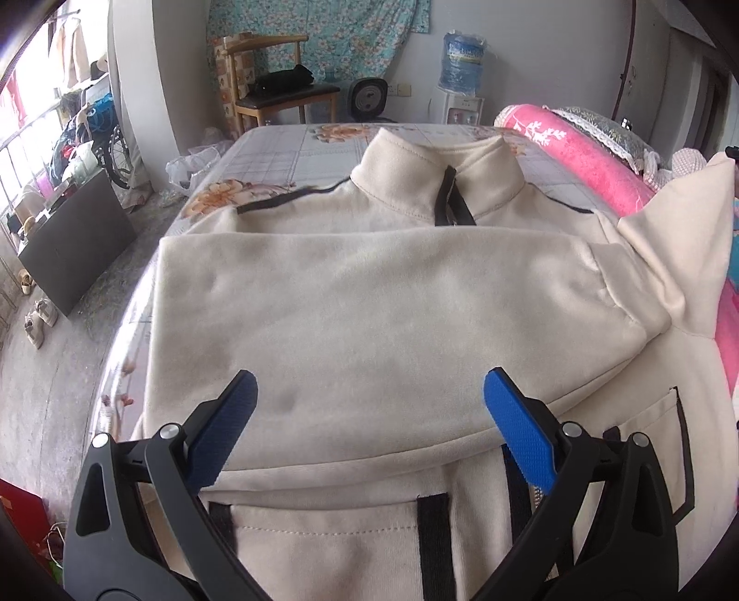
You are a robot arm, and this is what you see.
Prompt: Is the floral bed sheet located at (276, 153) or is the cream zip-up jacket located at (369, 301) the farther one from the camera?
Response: The floral bed sheet.

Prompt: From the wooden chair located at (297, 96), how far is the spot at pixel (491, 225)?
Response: Approx. 1.095 metres.

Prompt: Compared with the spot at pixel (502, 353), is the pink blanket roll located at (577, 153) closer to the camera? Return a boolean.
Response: False

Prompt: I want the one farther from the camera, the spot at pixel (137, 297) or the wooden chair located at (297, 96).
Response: The wooden chair located at (297, 96).

